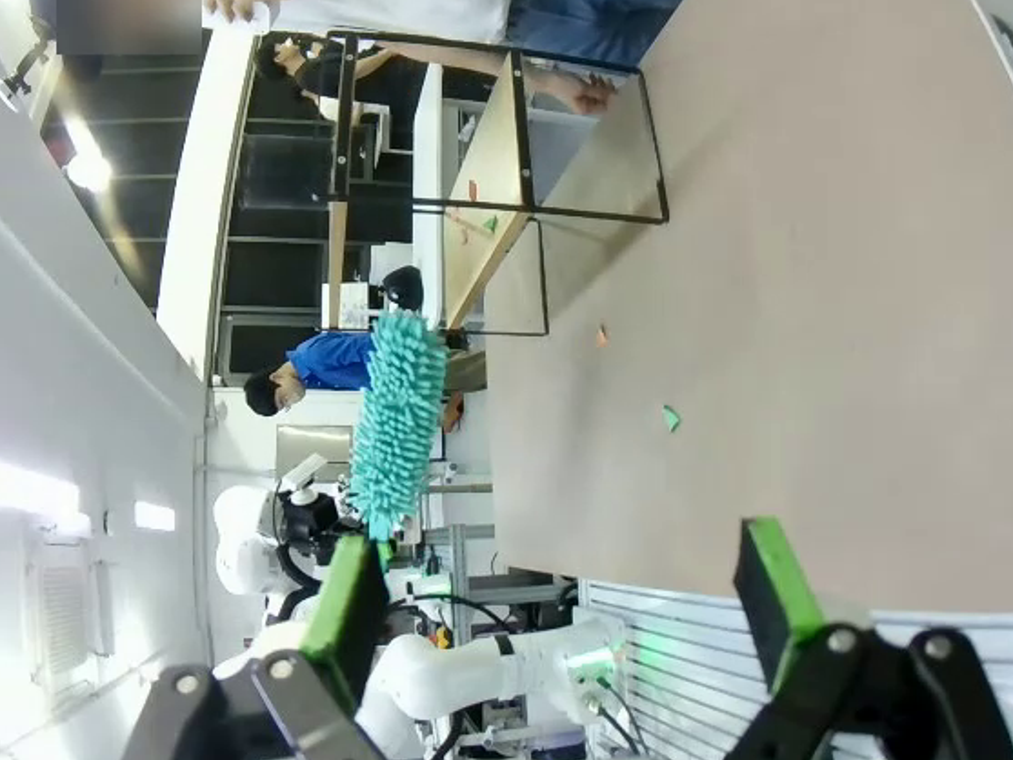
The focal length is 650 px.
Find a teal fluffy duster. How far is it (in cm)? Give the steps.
Position in the image: (397, 430)
Edge pixels: (360, 420), (435, 434)
Size in pixels = √((435 − 360)² + (434 − 420)²) = 76 px
Physical size ≈ 9.6 cm
Distance = focal length × physical size / size in pixels = 650 × 9.6 / 76 = 82.1 cm
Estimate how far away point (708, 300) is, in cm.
59.6
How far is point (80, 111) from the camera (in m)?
4.455
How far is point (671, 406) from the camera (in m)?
0.660
